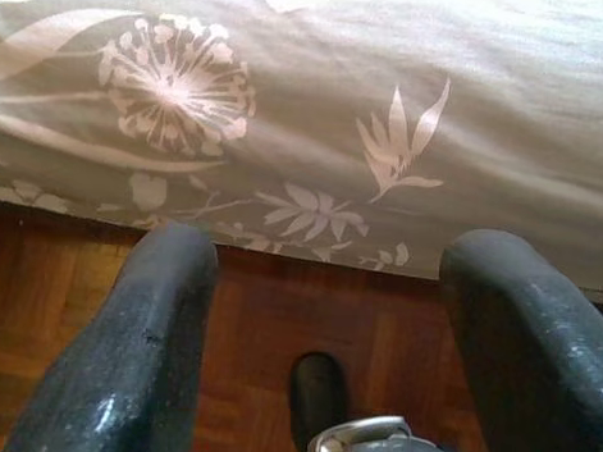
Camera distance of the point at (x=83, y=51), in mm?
284mm
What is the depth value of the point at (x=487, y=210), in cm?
30.8cm
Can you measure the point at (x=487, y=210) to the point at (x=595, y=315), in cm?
24.9cm
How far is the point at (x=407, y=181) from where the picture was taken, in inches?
11.8in
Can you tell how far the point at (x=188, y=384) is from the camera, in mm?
77mm
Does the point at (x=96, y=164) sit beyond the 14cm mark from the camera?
Yes
